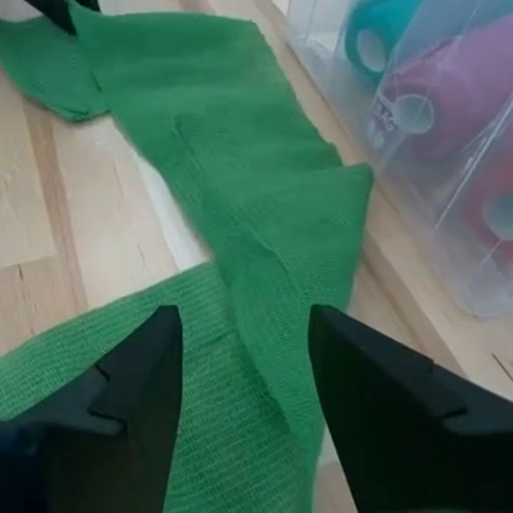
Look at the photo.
How far does the cloth near (197, 94) lie from the point of view of this shot?
[a] 24.9 centimetres
[b] 51.7 centimetres
Answer: a
Give me the side offset to the cloth near (197, 94), measured from the fingertips.
Answer: 1.4 centimetres to the left
I'd like to know the vertical offset, gripper frame, from my fingers' line to the cloth near (197, 94).
[a] 4.8 centimetres down
[b] 4.8 centimetres up
Answer: b
